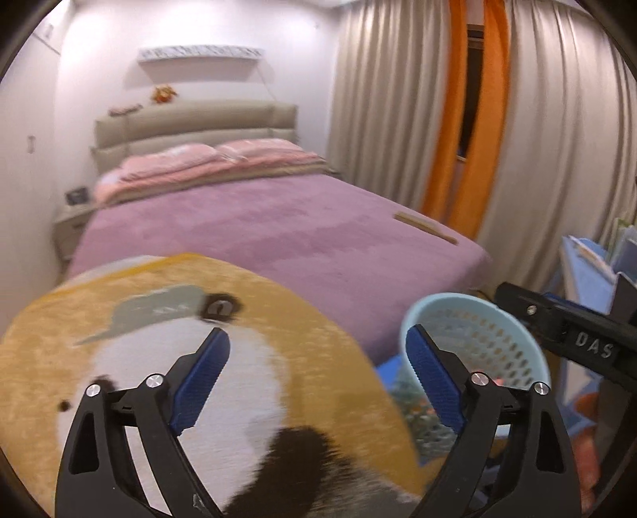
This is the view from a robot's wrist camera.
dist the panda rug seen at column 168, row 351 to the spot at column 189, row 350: 2.5cm
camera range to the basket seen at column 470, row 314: 38.3cm
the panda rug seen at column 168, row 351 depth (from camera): 20.7cm
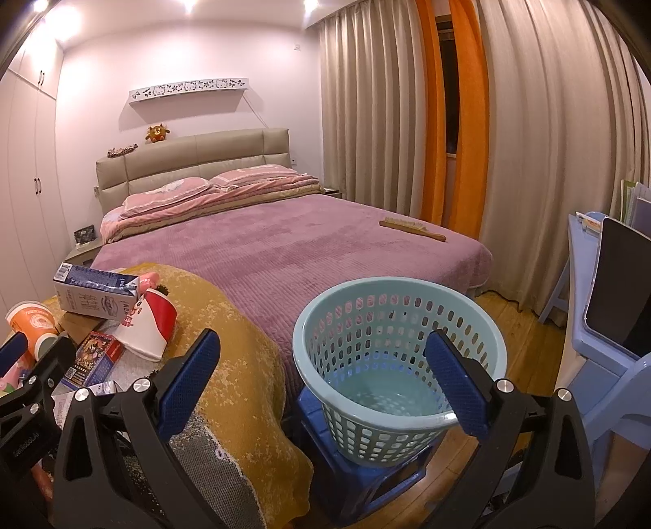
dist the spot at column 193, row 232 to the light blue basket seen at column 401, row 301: 119.2cm
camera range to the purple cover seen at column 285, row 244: 99.3cm
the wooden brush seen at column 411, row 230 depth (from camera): 110.4cm
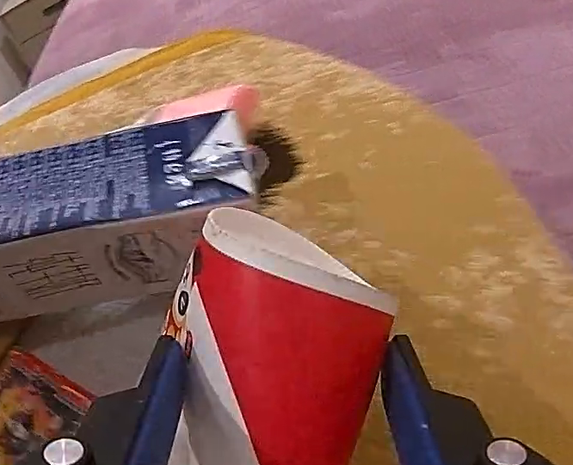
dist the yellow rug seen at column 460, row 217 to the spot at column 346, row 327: 9.9cm
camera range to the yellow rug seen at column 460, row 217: 18.6cm
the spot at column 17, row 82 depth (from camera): 200.0cm
